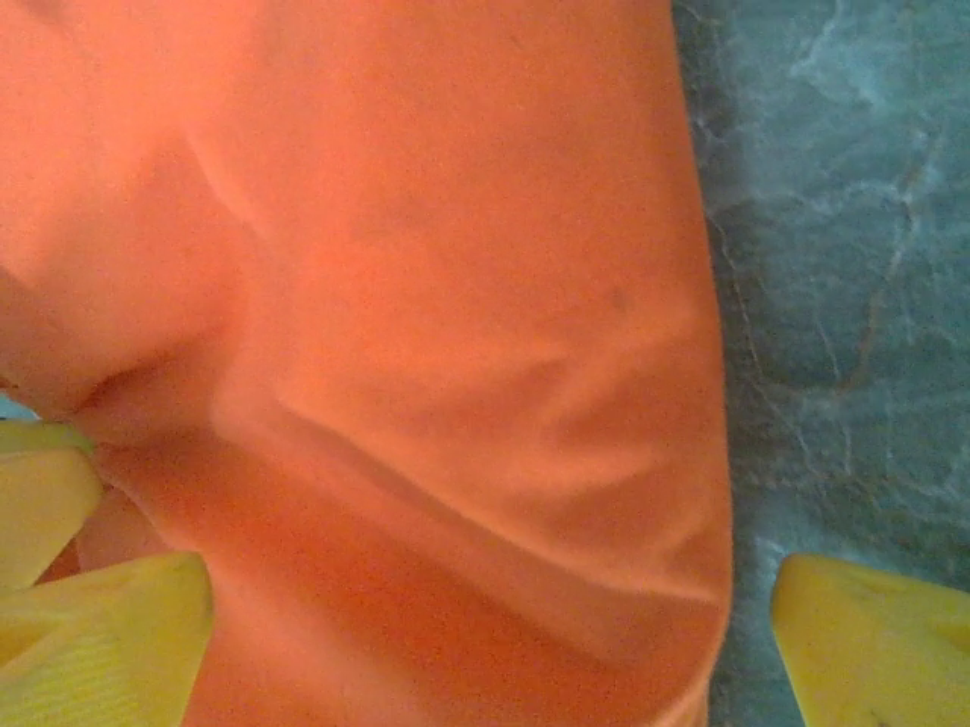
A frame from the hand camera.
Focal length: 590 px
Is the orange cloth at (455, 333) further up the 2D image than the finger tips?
yes

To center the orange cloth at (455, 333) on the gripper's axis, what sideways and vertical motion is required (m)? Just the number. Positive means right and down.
-0.008, -0.024

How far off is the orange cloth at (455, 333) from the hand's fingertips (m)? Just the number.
0.050

